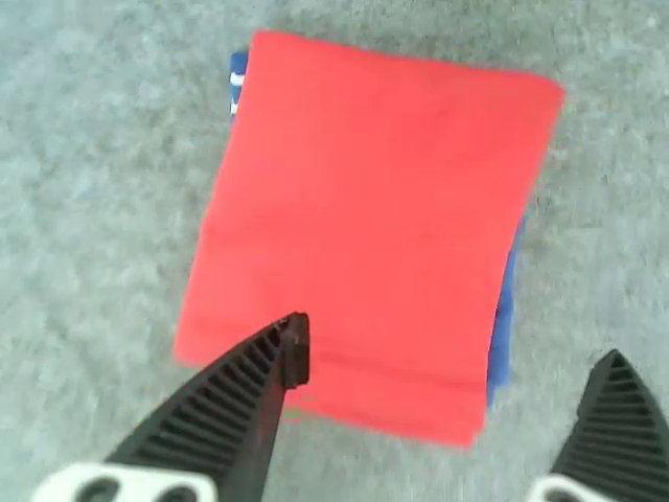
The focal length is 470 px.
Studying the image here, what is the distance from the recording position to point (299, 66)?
207mm

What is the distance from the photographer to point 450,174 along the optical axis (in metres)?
0.200

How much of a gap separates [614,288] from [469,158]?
132 millimetres

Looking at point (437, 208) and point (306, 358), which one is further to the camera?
point (437, 208)

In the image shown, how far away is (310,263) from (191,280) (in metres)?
0.056

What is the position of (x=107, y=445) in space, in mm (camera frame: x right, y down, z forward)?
(-125, 110, 265)

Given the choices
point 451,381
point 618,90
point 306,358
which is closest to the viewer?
point 306,358

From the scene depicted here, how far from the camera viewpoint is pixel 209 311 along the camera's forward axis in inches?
8.33

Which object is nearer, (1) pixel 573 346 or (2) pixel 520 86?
(2) pixel 520 86

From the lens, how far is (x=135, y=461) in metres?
0.078

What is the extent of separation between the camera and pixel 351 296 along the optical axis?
204 millimetres

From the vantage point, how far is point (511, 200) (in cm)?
19.8

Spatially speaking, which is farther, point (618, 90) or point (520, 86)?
point (618, 90)

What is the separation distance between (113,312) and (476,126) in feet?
0.670

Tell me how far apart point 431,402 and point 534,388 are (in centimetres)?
10.5

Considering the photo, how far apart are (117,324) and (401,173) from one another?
0.171 meters

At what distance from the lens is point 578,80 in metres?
0.247

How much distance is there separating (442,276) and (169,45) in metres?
0.173

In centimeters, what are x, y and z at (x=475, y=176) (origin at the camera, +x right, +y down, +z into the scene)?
(6.0, -3.0, 19.9)

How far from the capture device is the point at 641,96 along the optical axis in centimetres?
24.9

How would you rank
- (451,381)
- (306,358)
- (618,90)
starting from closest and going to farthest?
(306,358)
(451,381)
(618,90)

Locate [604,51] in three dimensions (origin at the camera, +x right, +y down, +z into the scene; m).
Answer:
(0.141, -0.101, 0.245)

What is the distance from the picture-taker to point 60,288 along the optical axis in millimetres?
251
